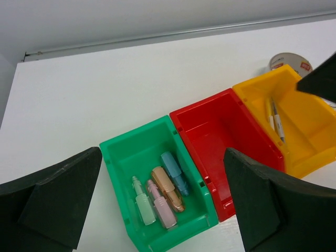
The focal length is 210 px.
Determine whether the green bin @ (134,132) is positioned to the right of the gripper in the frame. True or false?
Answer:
false
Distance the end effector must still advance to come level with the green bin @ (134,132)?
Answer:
Looks like 11.8 cm.
